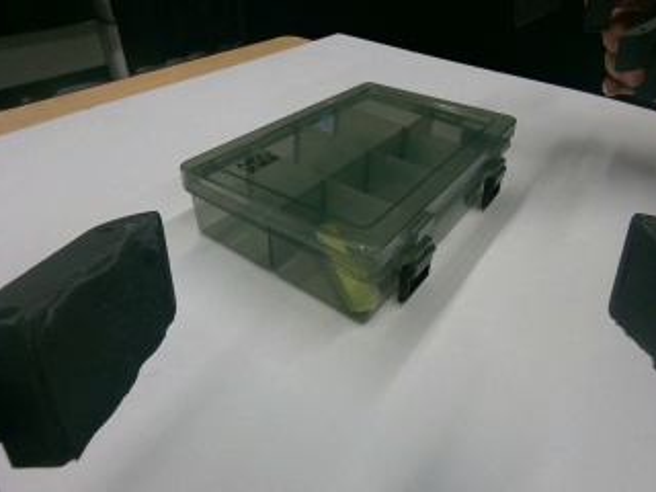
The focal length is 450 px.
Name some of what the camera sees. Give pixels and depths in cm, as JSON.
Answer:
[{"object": "box", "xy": [347, 189], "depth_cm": 25.2}]

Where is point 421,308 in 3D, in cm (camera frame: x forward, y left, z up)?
(24.0, -5.1, -3.4)

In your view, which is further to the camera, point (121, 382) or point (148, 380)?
point (148, 380)

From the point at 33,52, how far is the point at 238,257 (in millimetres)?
1797

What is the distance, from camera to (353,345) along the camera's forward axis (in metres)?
0.219

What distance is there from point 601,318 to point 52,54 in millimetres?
1973

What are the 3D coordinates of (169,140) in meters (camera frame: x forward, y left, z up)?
(0.390, 0.134, 0.090)

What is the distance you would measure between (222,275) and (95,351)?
190mm

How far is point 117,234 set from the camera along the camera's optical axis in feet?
0.260

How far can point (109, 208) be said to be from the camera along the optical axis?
30.6 centimetres

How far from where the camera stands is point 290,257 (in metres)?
0.239

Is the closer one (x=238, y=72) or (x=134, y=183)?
(x=134, y=183)

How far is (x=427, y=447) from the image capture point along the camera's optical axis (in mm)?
178

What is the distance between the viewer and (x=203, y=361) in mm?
210

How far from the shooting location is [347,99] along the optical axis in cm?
36.1

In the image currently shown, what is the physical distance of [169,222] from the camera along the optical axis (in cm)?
29.5

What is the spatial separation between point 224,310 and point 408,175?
5.49 inches

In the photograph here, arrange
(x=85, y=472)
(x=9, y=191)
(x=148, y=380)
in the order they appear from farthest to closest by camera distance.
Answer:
(x=9, y=191)
(x=148, y=380)
(x=85, y=472)
